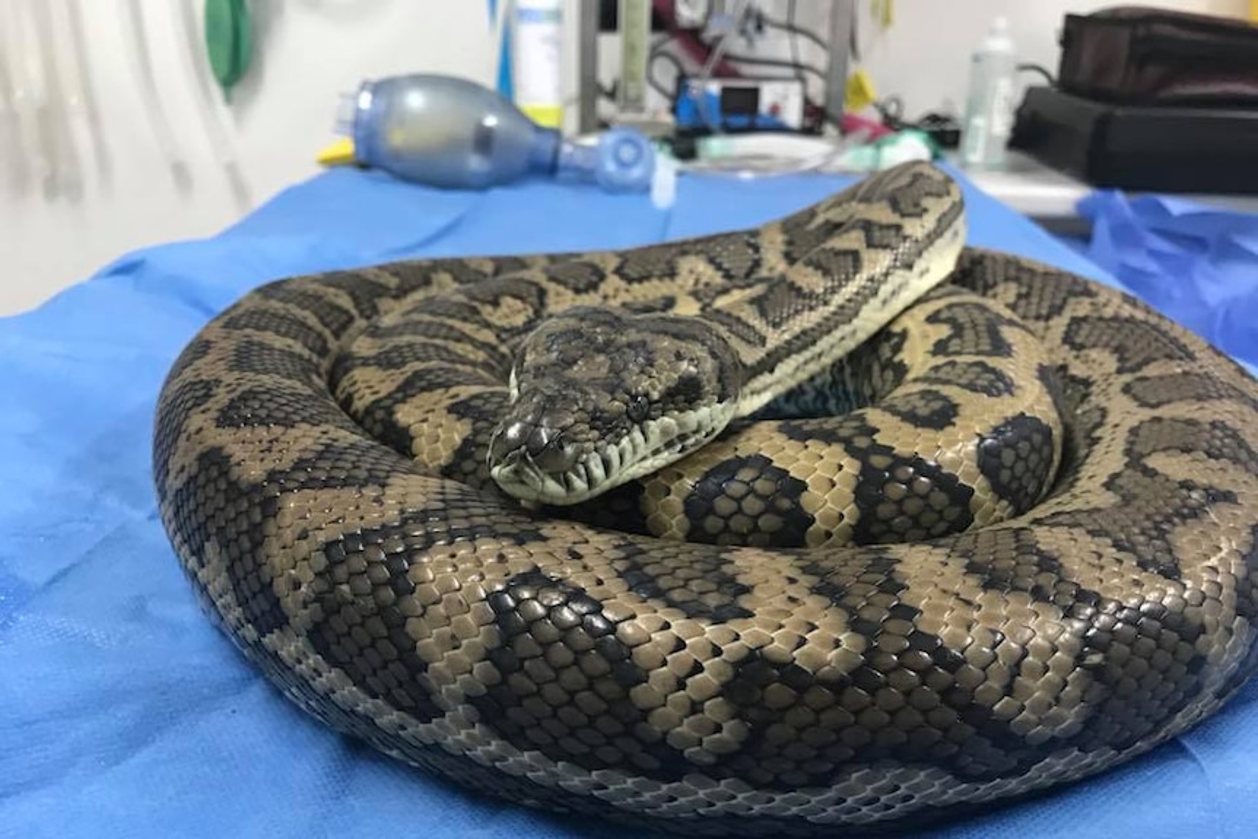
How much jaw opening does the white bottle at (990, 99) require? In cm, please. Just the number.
6

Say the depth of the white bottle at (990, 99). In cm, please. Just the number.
174

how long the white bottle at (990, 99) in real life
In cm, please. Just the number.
18

